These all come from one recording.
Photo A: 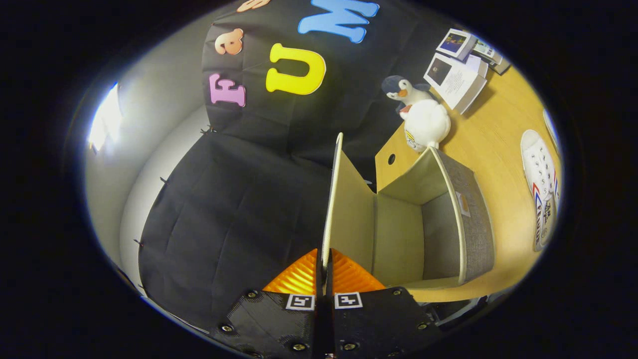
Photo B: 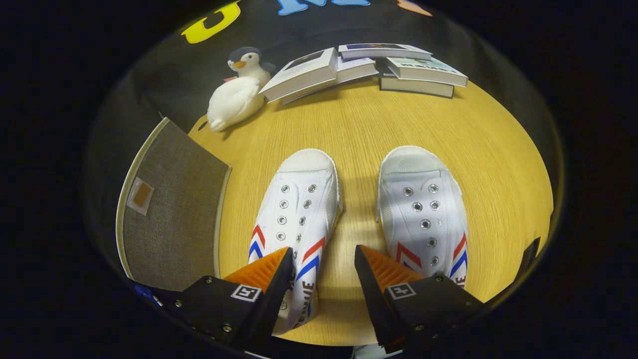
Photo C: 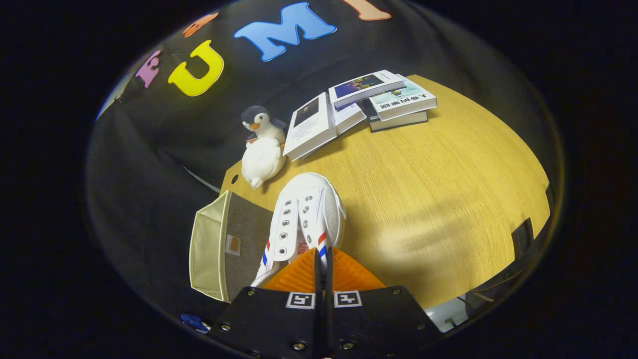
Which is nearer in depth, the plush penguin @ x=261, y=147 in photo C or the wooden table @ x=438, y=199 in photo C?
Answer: the wooden table
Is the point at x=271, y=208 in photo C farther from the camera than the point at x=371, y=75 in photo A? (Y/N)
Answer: N
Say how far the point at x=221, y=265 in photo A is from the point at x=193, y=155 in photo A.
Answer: 0.925 m
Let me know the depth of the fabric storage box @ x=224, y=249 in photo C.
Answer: 0.221 m
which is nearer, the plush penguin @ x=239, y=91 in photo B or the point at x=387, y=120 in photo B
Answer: the point at x=387, y=120 in photo B
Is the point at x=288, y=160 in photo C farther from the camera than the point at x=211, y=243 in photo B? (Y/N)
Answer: Y
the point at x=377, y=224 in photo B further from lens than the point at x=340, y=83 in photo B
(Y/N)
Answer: N
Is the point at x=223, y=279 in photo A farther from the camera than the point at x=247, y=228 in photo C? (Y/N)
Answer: Y
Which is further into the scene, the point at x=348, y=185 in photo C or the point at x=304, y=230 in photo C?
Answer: the point at x=348, y=185 in photo C
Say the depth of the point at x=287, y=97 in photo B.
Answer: 0.310 m
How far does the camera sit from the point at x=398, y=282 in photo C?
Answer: 0.214 m
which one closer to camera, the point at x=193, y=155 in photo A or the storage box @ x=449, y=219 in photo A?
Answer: the storage box @ x=449, y=219 in photo A
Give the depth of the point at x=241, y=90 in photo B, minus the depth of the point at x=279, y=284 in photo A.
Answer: 0.207 m
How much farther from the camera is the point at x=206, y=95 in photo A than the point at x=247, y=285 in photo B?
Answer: 0.718 m
